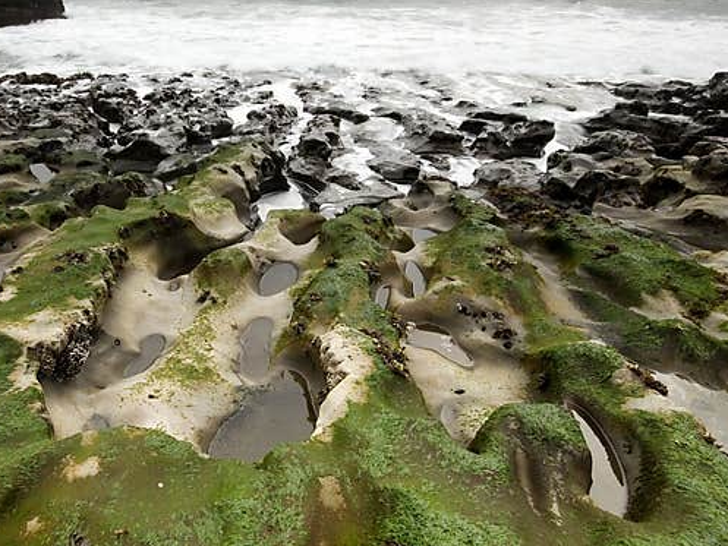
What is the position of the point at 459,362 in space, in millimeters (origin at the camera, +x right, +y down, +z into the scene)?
(1529, 1523, 10553)

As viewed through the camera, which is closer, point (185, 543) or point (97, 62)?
point (185, 543)

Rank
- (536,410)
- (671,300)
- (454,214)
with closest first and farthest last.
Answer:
(536,410) → (671,300) → (454,214)

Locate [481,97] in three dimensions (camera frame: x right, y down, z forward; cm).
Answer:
(611, -968, 3395)

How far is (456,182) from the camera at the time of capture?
69.6ft

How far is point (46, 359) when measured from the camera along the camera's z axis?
27.0 feet

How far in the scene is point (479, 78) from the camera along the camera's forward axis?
38.6m

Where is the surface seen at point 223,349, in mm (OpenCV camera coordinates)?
(-2467, 1321, 9911)

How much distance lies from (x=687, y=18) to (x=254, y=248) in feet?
255

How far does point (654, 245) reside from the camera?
14.3 meters

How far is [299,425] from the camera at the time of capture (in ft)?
28.5

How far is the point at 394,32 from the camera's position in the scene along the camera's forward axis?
57318 millimetres

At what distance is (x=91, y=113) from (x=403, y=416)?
2398 cm

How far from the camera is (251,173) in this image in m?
18.1

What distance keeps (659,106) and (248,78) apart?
22.3 metres

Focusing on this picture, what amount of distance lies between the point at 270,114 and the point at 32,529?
23527mm

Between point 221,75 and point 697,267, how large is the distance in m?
31.0

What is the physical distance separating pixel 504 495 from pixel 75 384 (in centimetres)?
634

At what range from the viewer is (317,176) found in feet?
66.4

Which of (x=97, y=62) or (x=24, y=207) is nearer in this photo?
(x=24, y=207)

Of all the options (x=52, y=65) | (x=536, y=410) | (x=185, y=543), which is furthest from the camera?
(x=52, y=65)

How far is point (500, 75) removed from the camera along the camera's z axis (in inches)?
1548

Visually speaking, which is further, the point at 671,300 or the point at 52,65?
the point at 52,65
